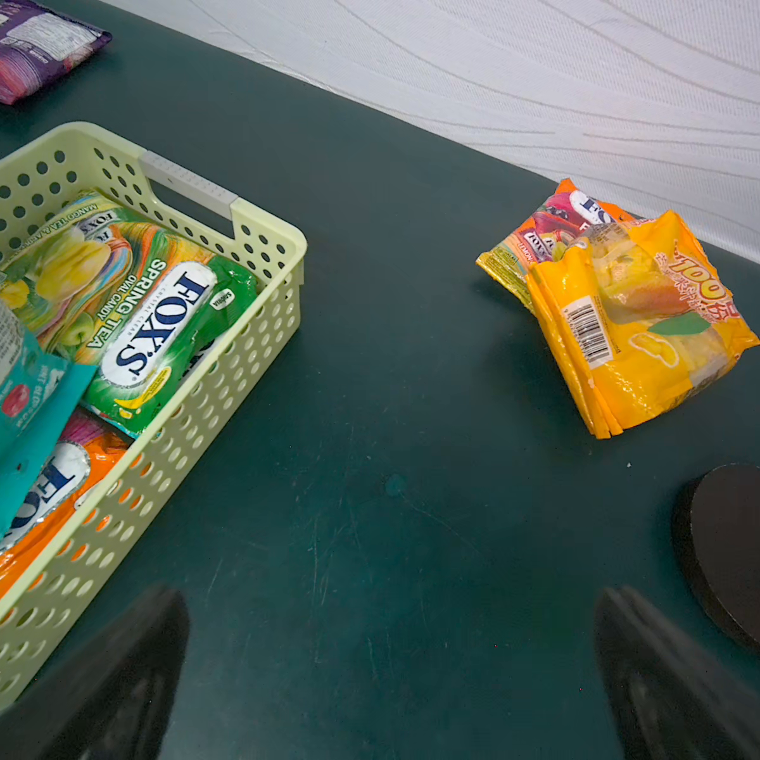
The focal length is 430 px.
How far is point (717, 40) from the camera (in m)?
0.362
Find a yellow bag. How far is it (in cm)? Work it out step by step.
Location: (646, 330)
Edge pixels: (585, 234), (683, 400)
Apparent span = √((683 − 585)² + (400 − 234)²) = 193 px
Actual span ≈ 14.3 cm
Depth = focal length × actual span ÷ apparent span = 430 × 14.3 ÷ 193 = 31.9 cm
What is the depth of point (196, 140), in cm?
46.2
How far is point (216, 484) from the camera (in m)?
0.289
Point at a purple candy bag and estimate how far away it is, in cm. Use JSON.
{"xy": [12, 45], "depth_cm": 45.2}
